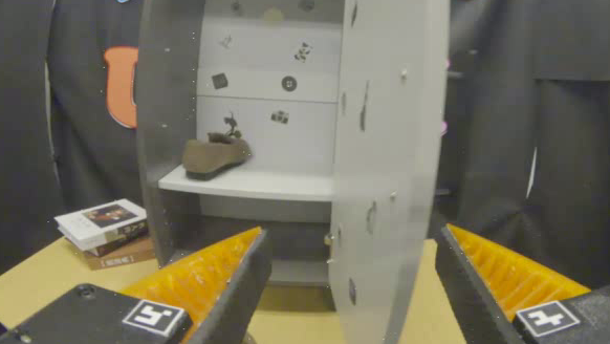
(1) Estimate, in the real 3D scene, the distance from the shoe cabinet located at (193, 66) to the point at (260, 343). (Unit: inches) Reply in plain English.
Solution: About 29.6 inches apart.
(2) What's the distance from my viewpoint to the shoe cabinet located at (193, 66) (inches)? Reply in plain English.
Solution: I'd say 30.5 inches.
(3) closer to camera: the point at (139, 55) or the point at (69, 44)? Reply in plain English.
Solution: It's the point at (139, 55).
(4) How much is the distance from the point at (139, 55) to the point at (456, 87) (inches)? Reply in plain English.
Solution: Straight line: 36.0 inches.
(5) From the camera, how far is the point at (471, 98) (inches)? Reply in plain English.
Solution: Roughly 38.4 inches from the viewpoint.
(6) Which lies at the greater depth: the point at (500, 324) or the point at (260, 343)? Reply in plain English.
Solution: It's the point at (260, 343).
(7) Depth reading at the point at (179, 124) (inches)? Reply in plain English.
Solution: 29.3 inches or so.
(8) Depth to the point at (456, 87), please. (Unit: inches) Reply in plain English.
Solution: That's 38.3 inches.
